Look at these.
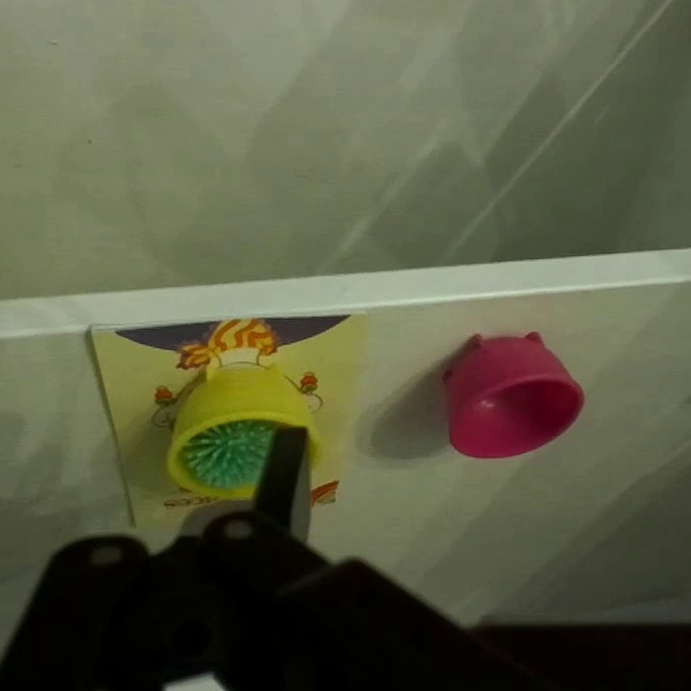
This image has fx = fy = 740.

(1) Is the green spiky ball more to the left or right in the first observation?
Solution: Left.
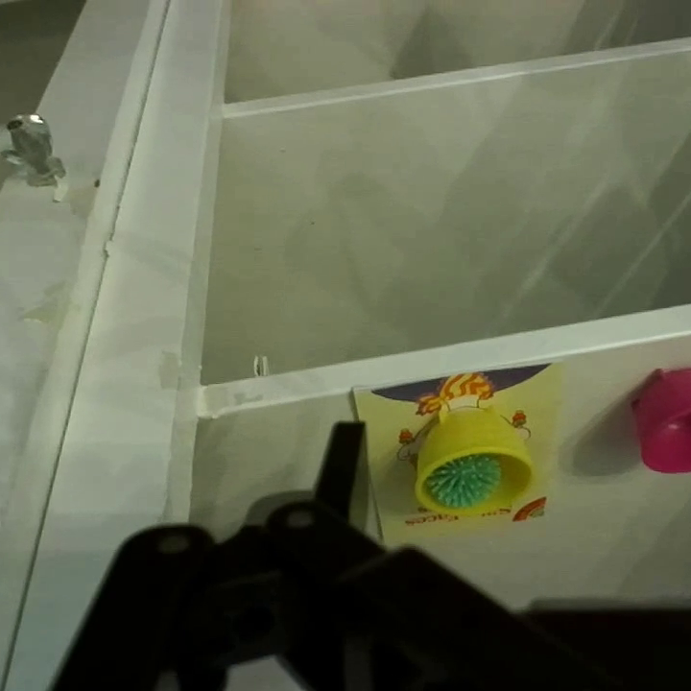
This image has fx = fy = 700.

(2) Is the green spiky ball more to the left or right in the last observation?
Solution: Right.
